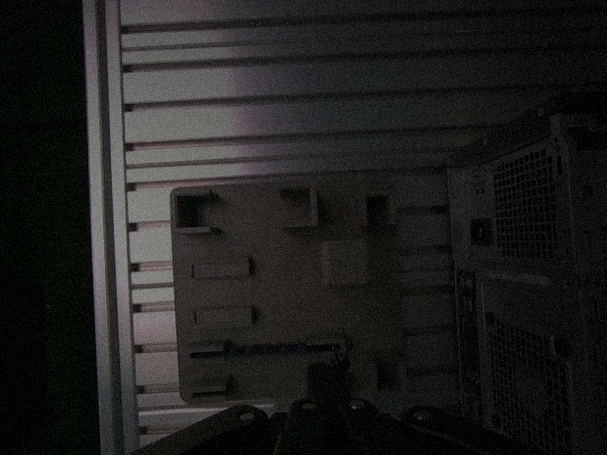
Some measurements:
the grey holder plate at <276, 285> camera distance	0.361 metres.
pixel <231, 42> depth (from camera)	0.375 metres.
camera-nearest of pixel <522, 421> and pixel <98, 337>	Pixel <522, 421>.
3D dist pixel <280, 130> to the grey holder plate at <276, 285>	0.153 metres.
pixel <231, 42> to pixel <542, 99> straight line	0.323 metres.
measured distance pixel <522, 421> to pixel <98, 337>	0.371 metres.
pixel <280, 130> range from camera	0.373 metres.
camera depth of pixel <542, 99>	0.381 metres.
